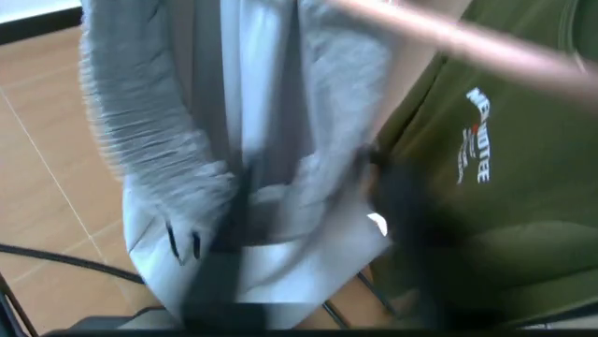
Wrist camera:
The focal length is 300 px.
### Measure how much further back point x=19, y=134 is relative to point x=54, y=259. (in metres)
about 0.189 m

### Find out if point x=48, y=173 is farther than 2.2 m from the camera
no

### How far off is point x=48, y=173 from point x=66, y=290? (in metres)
about 0.418 m

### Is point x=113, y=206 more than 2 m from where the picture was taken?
no

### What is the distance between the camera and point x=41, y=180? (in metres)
about 1.013 m

